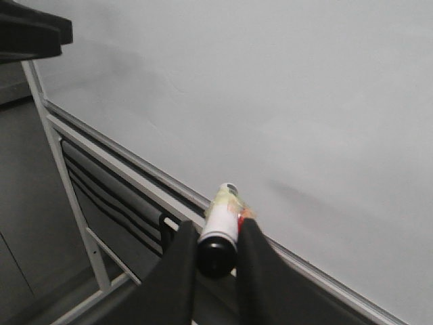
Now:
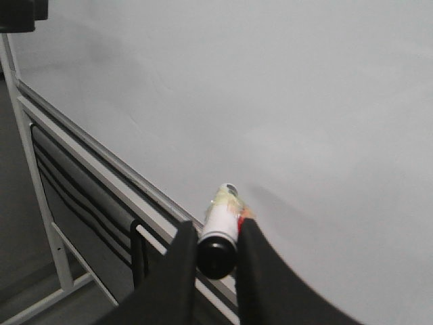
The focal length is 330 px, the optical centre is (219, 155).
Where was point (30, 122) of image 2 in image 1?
[60, 138]
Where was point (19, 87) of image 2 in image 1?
[47, 106]
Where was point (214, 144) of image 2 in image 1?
[224, 135]
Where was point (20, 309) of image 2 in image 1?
[64, 312]
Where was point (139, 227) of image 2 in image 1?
[166, 219]
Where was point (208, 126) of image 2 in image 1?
[217, 120]
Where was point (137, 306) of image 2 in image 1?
on the gripper
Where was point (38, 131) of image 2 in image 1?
[67, 144]
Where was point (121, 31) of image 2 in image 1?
[135, 47]
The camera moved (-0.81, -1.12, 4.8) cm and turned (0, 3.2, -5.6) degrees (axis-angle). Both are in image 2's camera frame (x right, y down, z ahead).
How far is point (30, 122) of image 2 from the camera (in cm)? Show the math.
Match in image 1: (60, 138)
Lens distortion: small
With the camera's turn undone = (60, 138) rotated by (0, -3.2, 5.6) degrees = (39, 121)
Disparity in x = 39 − 30 = 9 px, too small to triangulate
Estimated depth ≈ 74.6 cm
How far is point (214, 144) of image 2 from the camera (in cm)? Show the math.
Match in image 1: (224, 135)
Lens distortion: small
With the camera's turn undone = (224, 135) rotated by (0, -3.2, 5.6) degrees = (208, 135)
Disparity in y = 135 − 144 = -9 px, too small to triangulate
Estimated depth ≈ 31.2 cm
